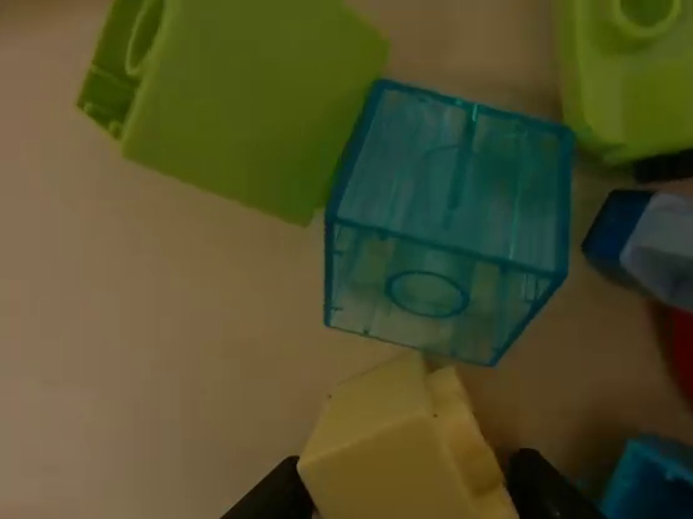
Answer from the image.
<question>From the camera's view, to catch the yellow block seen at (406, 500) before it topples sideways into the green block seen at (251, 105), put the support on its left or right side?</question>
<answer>left</answer>
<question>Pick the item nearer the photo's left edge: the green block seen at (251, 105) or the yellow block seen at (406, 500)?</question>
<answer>the green block</answer>
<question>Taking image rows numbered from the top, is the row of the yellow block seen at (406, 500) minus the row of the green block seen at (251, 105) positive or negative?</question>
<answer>positive</answer>
